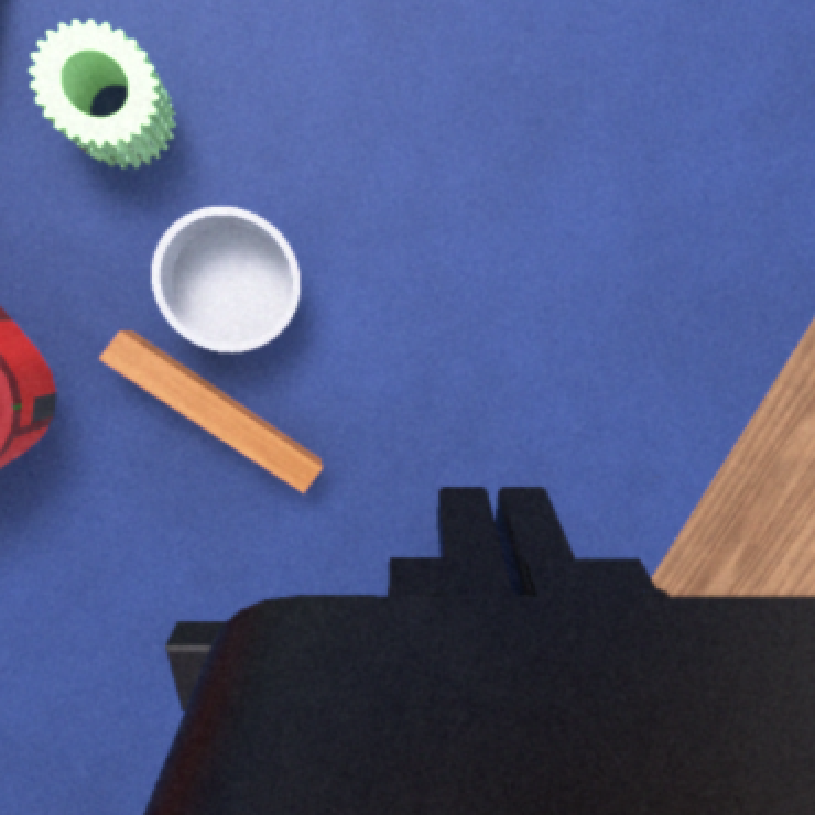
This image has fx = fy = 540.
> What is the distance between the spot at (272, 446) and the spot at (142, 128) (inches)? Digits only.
3
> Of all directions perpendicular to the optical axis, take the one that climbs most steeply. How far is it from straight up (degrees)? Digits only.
76
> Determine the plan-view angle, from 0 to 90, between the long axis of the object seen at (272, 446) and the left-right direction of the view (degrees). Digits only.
38
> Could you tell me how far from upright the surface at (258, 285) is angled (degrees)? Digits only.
90
